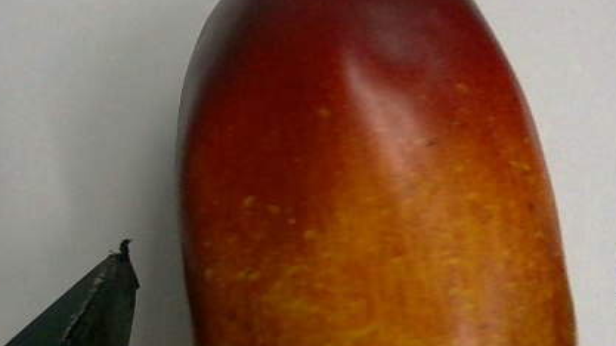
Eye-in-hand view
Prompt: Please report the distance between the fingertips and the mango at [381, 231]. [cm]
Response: 3.2 cm.

